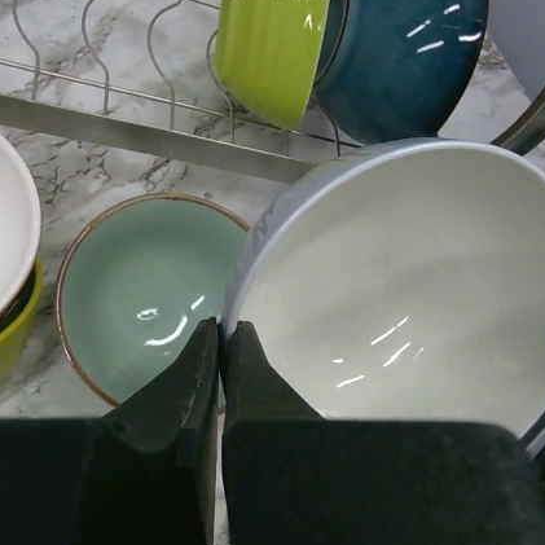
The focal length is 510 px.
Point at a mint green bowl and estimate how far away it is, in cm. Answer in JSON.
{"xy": [144, 295], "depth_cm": 31.6}
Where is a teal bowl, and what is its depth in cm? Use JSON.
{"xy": [403, 36], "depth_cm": 26.9}
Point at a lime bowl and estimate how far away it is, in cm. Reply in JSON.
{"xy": [273, 30], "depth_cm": 26.4}
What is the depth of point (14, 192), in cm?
22.1
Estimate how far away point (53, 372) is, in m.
0.289
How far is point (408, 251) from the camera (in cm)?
16.8
